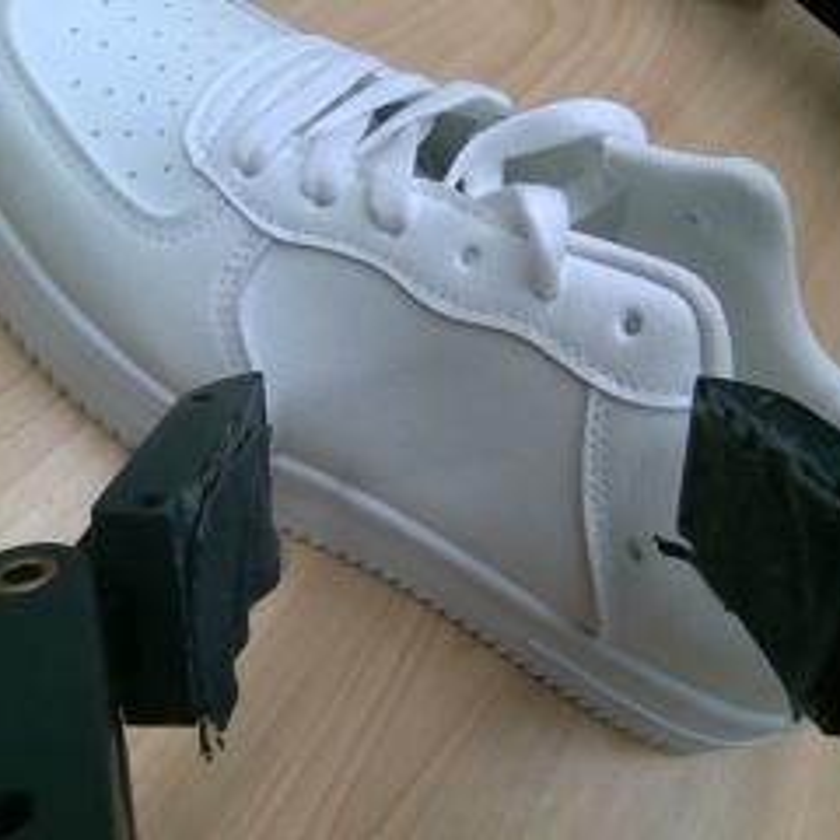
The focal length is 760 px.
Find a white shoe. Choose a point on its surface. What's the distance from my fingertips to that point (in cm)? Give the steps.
Where the fingertips would meet: pixel (470, 433), depth ≈ 11.2 cm
White shoe: pixel (481, 271), depth ≈ 14.0 cm
Ahead = object depth − fingertip depth = 14.0 − 11.2 = 2.8 cm
Right of the fingertips ≈ 0.5 cm
Down from the fingertips ≈ -2.9 cm
Total distance = √(ahead² + right² + down²) = √(2.8² + 0.5² + (-2.9)²) = 4.1 cm
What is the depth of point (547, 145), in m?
0.156
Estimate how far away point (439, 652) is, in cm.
19.2
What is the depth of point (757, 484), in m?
0.088
